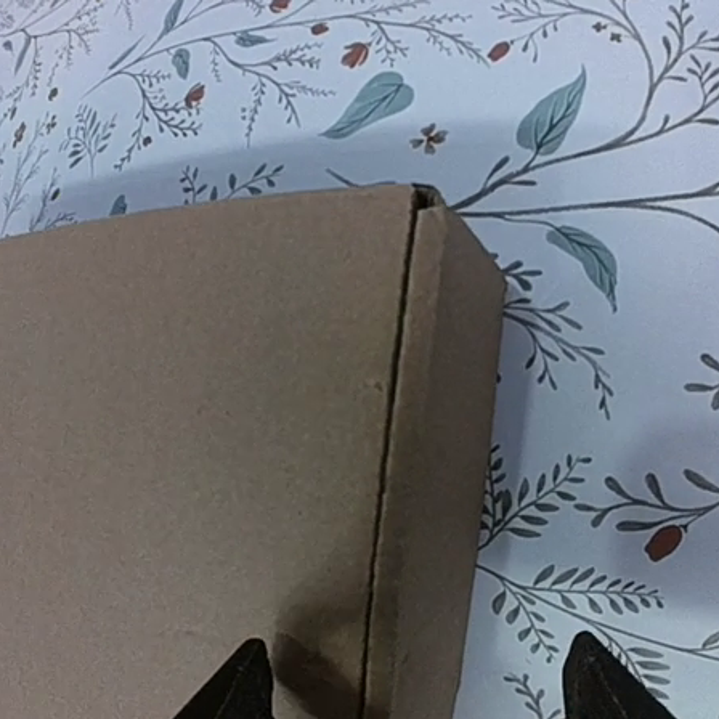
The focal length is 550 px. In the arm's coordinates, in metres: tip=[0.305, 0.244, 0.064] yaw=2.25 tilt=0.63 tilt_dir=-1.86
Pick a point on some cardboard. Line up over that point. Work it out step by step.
Cardboard: pixel (199, 424)
Going straight down, the gripper lands at: (426, 654)
Error right in the picture ≈ -0.044 m
Error up in the picture ≈ 0.046 m
Picture right, in the arm's axes = (cos(yaw), sin(yaw)) = (cos(2.25), sin(2.25)) = (-0.628, 0.778)
Picture up, in the arm's axes = (-sin(yaw), cos(yaw)) = (-0.778, -0.628)
Move = error right × picture right + error up × picture up = -0.044 × (-0.628, 0.778) + 0.046 × (-0.778, -0.628) = (-0.008, -0.063) m
Target = tip + move = (0.305, 0.244) + (-0.008, -0.063) = (0.297, 0.181) m
Distance to move = √((-0.008)² + (-0.063)²) = 0.064 m
Lined up already (within 0.02 m)? 0.064 ≥ 0.02, so no
